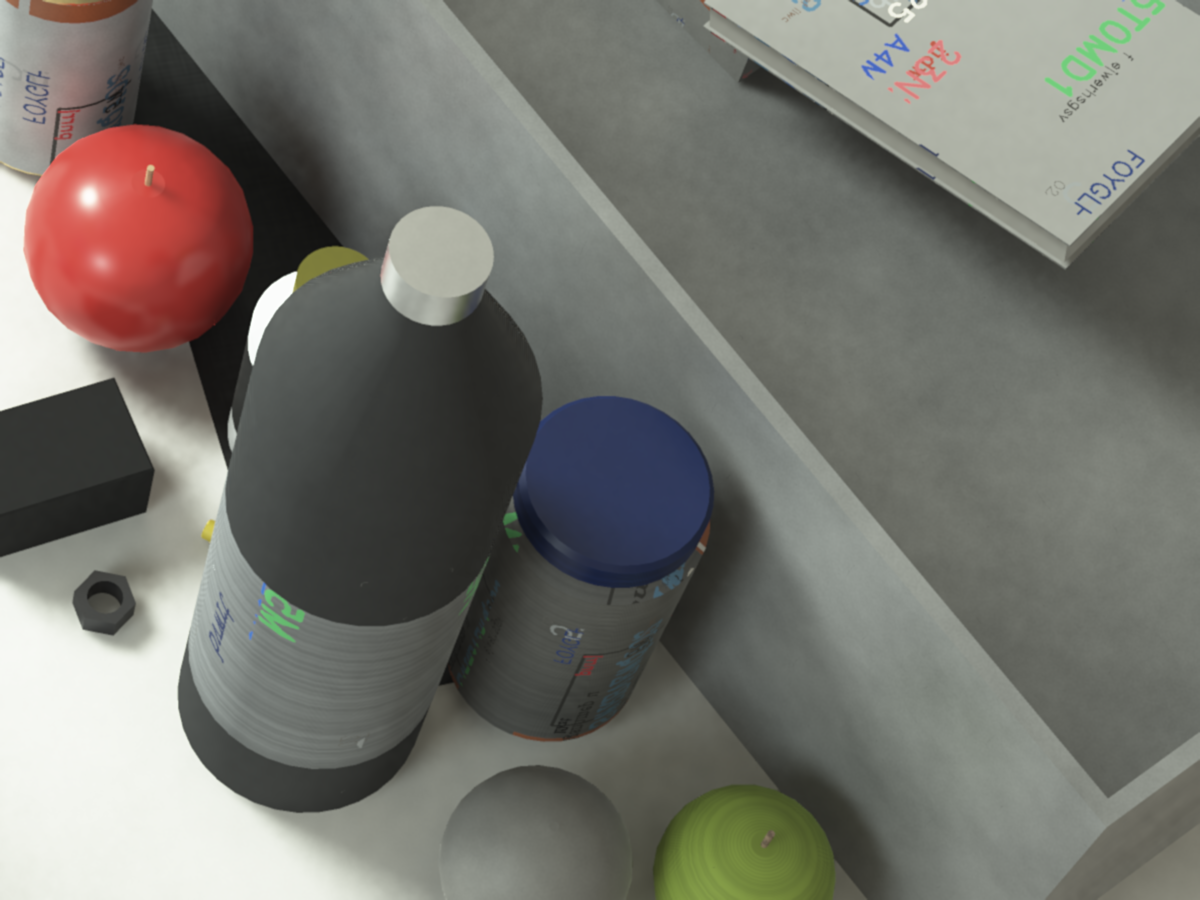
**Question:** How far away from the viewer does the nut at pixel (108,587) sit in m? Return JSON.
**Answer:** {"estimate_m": 1.28}

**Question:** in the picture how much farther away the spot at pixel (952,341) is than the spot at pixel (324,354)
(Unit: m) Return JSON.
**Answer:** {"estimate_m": 0.36}

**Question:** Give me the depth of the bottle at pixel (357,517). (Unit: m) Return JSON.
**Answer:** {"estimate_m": 1.07}

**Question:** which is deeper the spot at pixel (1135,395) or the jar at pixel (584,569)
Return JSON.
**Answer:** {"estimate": "spot at pixel (1135,395)"}

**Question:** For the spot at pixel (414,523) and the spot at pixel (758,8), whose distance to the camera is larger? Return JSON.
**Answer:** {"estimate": "spot at pixel (758,8)"}

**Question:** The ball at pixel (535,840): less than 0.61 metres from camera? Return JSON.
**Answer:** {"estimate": false}

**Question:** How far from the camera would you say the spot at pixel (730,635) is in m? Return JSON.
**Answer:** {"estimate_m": 1.27}

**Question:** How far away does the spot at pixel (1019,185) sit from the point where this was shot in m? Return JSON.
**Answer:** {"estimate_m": 1.34}

